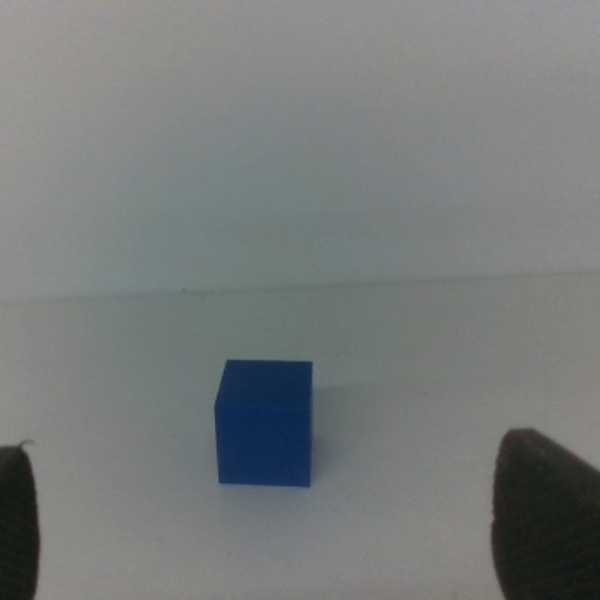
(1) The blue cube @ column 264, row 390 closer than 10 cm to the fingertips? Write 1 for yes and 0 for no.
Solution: 0
